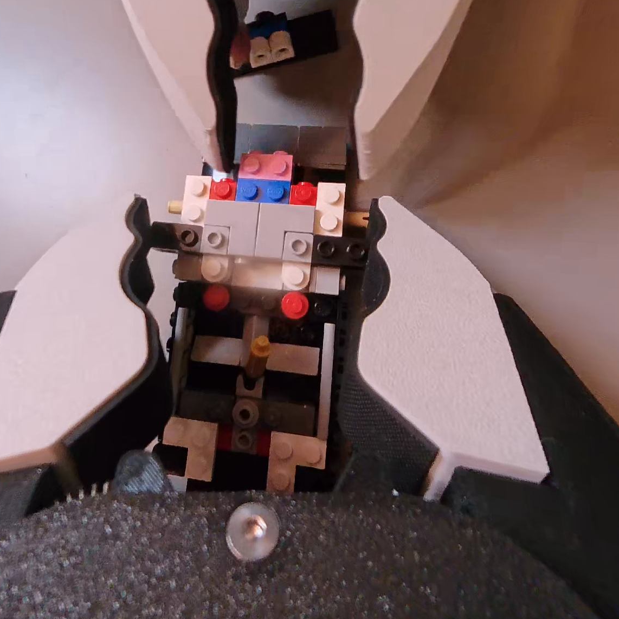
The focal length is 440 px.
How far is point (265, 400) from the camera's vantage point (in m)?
0.14

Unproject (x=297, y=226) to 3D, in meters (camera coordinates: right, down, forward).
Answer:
(-0.004, -0.025, 0.123)

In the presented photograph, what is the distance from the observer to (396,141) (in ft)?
0.37

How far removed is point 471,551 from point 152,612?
0.03 m

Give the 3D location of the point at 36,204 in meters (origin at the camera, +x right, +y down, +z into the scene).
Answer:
(-0.108, -0.041, 0.156)

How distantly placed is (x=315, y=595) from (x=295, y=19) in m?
0.17

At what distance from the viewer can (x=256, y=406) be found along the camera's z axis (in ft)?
0.44

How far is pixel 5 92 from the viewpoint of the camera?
15.8 cm

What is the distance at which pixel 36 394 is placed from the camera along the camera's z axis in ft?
0.22

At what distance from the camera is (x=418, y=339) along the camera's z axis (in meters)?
0.08

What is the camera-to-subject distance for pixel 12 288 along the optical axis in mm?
156

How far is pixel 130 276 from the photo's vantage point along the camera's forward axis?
9.0 centimetres

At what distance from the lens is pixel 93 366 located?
0.235 ft

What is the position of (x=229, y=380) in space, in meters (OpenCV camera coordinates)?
(-0.026, 0.020, 0.141)

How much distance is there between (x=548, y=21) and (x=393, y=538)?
16.5cm
